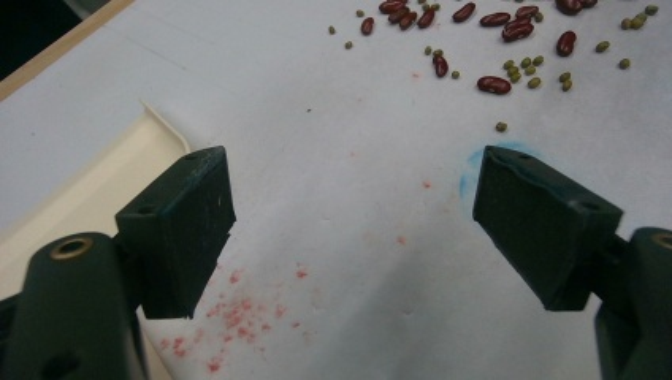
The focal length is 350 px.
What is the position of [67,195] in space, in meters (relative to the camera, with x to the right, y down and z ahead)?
(-0.170, 0.003, 0.216)

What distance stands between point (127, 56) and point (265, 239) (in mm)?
236

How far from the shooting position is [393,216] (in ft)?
0.510

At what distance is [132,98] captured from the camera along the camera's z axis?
0.842ft

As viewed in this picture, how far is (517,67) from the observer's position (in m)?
0.177

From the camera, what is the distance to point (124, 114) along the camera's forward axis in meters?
0.249

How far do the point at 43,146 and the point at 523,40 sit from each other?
0.331 meters

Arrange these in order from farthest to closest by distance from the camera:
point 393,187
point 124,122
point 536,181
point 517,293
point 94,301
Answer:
point 124,122, point 393,187, point 517,293, point 536,181, point 94,301

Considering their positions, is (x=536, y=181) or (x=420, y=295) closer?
(x=536, y=181)

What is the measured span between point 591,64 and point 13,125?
15.97 inches

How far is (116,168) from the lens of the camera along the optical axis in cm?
21.7

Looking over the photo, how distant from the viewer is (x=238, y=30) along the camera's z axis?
10.51 inches

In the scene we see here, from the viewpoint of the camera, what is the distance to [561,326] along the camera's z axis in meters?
0.119

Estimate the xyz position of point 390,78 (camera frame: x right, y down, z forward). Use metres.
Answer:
(0.031, -0.065, 0.199)

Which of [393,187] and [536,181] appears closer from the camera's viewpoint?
[536,181]

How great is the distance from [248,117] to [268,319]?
123mm

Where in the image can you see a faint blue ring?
[476, 162]

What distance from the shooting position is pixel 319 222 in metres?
0.163
